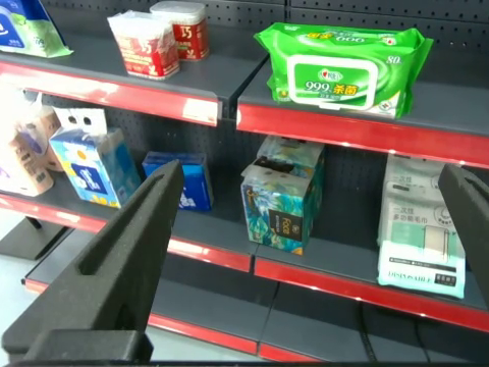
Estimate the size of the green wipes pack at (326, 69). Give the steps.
True span ≈ 18.6 cm
Edges: (272, 67), (417, 73)
Apparent span = √((417 − 272)² + (73 − 67)²) = 145 px
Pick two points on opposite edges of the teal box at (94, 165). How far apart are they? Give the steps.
True span ≈ 15.6 cm
Edges: (69, 179), (126, 148)
Apparent span = √((126 − 69)² + (179 − 148)²) = 65 px
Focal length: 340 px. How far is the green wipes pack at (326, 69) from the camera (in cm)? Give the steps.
Distance = focal length × true span ÷ apparent span = 340 × 18.6 ÷ 145 = 43.6 cm
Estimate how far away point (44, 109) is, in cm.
82.5
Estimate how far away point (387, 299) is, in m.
0.702
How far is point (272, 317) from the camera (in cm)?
100.8
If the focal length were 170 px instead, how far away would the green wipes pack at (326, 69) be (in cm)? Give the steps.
Distance = focal length × true span ÷ apparent span = 170 × 18.6 ÷ 145 = 21.8 cm
